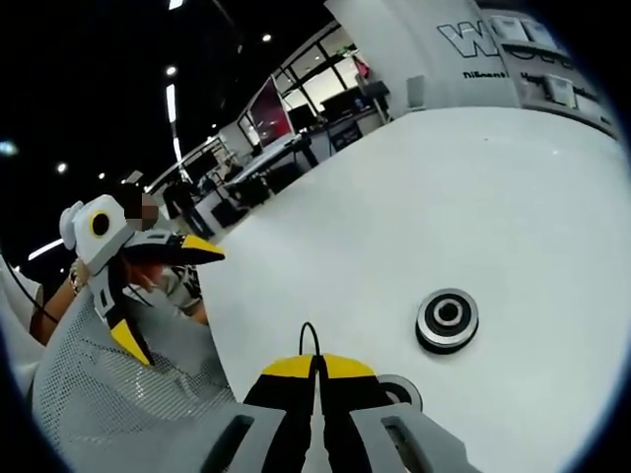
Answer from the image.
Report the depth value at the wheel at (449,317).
Approx. 10.5 cm
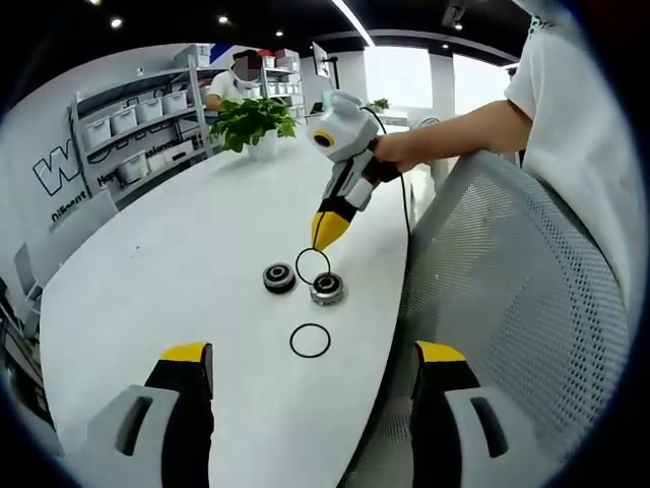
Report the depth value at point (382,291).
Approx. 26.5 cm
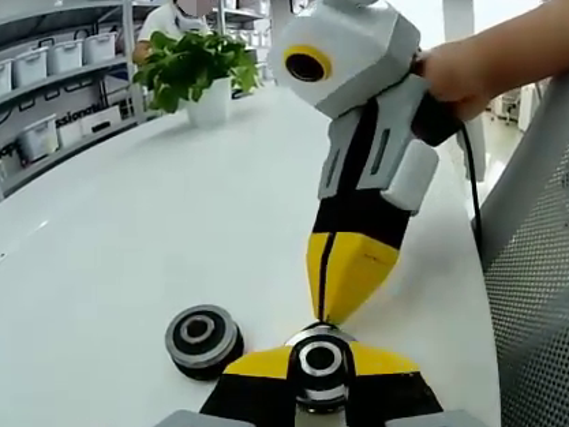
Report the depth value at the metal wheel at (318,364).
Approx. 11.7 cm
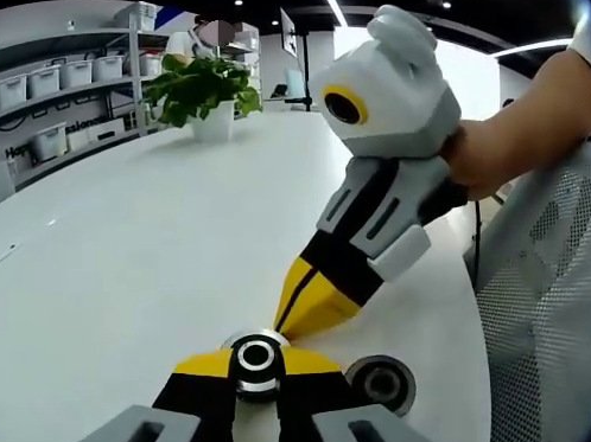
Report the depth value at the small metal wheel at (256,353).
Approx. 11.9 cm
